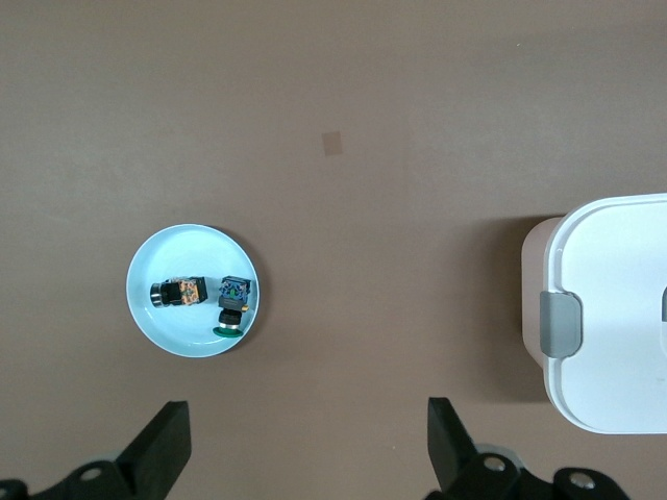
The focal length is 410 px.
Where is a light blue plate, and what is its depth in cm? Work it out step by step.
Position in the image: (186, 250)
Edges: (126, 290), (258, 290)
Span in pixels = 258 - 126 = 132 px
True span ≈ 18.5 cm
Distance = focal length * true span / span in pixels = 410 * 18.5 / 132 = 57.5 cm
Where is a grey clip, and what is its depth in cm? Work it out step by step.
Position in the image: (559, 307)
Edges: (561, 293), (561, 357)
Span in pixels = 357 - 293 = 64 px
True span ≈ 6.3 cm
Distance = focal length * true span / span in pixels = 410 * 6.3 / 64 = 40.4 cm
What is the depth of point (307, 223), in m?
0.548
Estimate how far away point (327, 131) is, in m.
0.533
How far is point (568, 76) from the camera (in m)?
0.508
